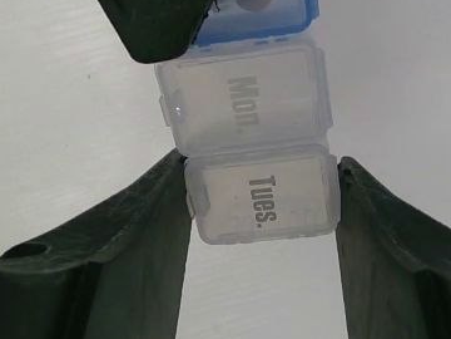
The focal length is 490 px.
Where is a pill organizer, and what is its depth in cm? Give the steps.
Position in the image: (266, 195)
Opposite edges: (188, 204), (339, 187)
Span in the image = sqrt((339 - 188)**2 + (204 - 187)**2) = 152 px
True span ~ 4.1 cm
Distance = focal length * true span / span in the image = 490 * 4.1 / 152 = 13.2 cm
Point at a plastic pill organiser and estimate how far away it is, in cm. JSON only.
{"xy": [243, 101], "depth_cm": 13.0}
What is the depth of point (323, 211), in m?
0.129
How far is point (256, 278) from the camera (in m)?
0.357
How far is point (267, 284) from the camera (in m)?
0.359
